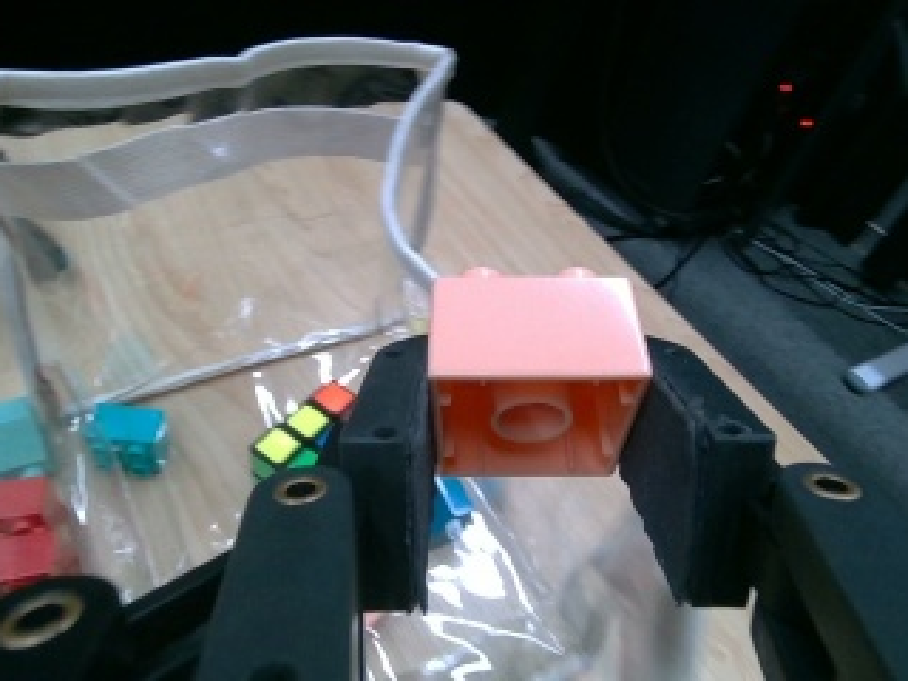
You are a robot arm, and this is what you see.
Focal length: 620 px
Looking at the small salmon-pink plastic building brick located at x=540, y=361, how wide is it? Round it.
For the small salmon-pink plastic building brick located at x=540, y=361, the width is 3 cm.
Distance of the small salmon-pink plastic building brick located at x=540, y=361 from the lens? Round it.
The small salmon-pink plastic building brick located at x=540, y=361 sits 9 cm from the camera.
